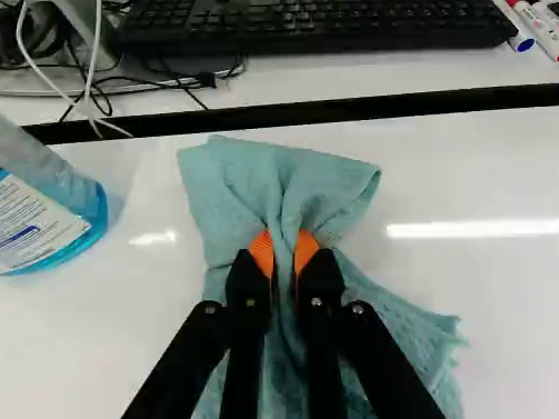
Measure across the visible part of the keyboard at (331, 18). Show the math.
Actual span: about 42.7 cm
Endpoints: (120, 25), (504, 13)
Span in the image = sqrt((504 - 120)^2 + (25 - 13)^2) = 384 px
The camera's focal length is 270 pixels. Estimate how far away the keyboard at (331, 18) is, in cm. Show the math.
Distance from the camera = focal length * actual span / span in the image = 270 * 42.7 / 384 = 30.0 cm
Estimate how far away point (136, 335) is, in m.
0.190
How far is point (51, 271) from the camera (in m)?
0.217
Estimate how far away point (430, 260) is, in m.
0.200
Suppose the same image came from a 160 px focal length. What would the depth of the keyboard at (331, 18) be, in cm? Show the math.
Distance from the camera = focal length * actual span / span in the image = 160 * 42.7 / 384 = 17.8 cm
